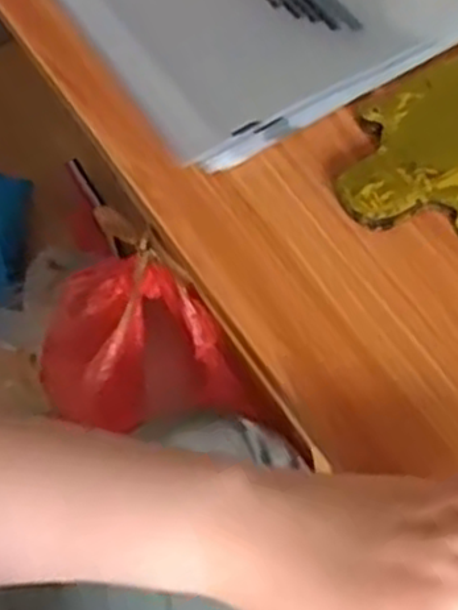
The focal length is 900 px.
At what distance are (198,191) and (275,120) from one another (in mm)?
59

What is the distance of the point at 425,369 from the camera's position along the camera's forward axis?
0.423 meters

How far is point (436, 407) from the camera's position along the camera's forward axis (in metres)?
0.414

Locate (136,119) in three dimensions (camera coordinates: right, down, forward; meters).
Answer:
(-0.049, -0.102, 0.513)

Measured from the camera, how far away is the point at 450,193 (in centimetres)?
46.9

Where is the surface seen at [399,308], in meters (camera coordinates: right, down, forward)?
(0.085, 0.002, 0.441)

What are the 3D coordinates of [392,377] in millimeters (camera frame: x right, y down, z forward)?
(78, 35, 424)

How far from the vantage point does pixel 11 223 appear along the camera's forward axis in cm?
144.3

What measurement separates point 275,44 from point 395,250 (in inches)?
6.46

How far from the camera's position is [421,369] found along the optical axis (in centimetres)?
42.3

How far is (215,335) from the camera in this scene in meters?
0.662

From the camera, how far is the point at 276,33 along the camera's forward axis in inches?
21.69

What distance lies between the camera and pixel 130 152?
51.1 cm

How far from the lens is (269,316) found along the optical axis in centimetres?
44.5
